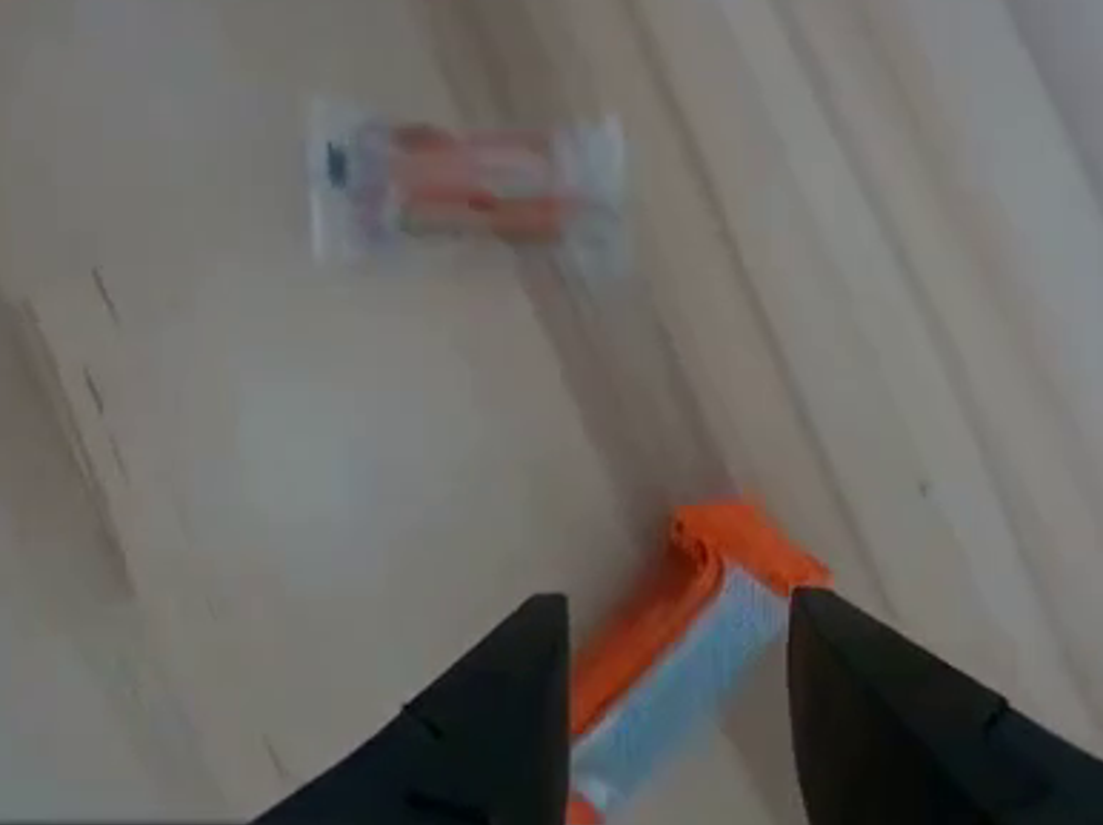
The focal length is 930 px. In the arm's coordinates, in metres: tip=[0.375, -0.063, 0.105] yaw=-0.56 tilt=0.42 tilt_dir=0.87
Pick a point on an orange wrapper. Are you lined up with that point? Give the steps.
Orange wrapper: pixel (681, 675)
Going straight down, the gripper lands at: (584, 580)
Error right in the picture: about 0.021 m
Error up in the picture: about -0.021 m
Picture right, in the arm's axes = (cos(yaw), sin(yaw)) = (cos(-0.56), sin(-0.56)) = (0.847, -0.531)
Picture up, in the arm's axes = (-sin(yaw), cos(yaw)) = (0.531, 0.847)
Move = error right * picture right + error up * picture up = 0.021 * (0.847, -0.531) + (-0.021) * (0.531, 0.847) = (0.007, -0.029) m
Goal = tip + move = (0.375, -0.063) + (0.007, -0.029) = (0.382, -0.092) m
Distance to move = sqrt(0.007^2 + (-0.029)^2) = 0.030 m
Lined up (within 0.02 m)? 0.030 >= 0.02, so no
